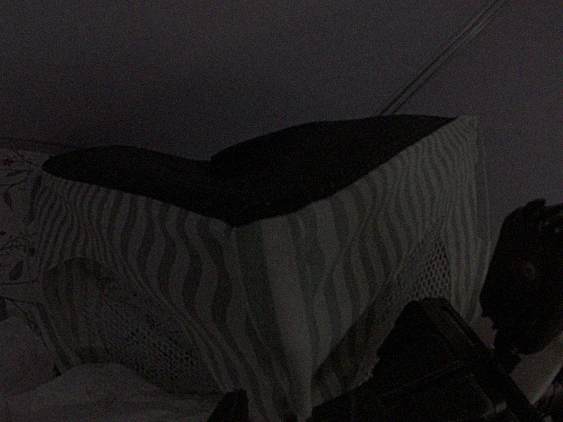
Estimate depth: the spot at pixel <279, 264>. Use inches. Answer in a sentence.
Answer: The camera is 4.8 inches from the spot at pixel <279, 264>.
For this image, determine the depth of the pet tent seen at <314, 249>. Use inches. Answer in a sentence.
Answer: Its depth is about 5.3 inches.
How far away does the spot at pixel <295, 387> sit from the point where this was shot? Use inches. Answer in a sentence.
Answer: It's about 4.8 inches away.
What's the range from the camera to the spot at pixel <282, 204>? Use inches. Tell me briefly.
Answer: Depth: 5.2 inches.
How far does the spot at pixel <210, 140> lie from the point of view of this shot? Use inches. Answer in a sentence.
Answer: The spot at pixel <210, 140> sits about 29.3 inches away.
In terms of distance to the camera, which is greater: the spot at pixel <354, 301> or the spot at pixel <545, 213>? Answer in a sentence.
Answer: The farther one is the spot at pixel <354, 301>.
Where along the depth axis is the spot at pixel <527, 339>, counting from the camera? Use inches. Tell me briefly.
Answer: 4.6 inches, roughly.
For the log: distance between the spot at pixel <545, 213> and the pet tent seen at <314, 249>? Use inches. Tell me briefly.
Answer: Best guess: 3.2 inches.
